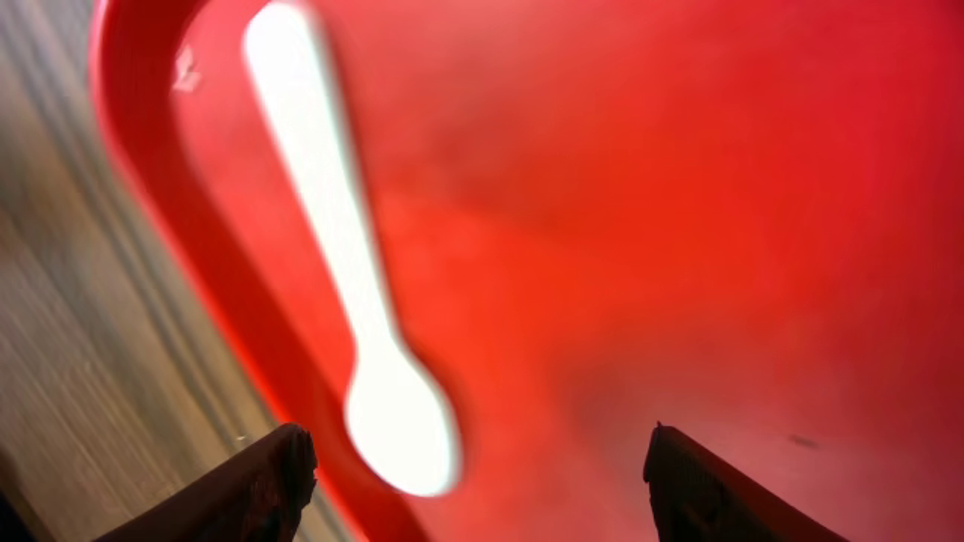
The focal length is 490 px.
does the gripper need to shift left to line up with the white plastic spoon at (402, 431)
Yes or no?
Yes
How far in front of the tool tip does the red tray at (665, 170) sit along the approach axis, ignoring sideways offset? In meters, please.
~0.065 meters
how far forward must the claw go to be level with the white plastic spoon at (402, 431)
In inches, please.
~2.2 inches
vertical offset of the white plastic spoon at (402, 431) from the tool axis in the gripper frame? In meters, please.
Down 0.047 meters
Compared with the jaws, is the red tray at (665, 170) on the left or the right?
Right
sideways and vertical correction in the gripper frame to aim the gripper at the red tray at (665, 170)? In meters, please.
Right 0.053 meters, then up 0.039 meters
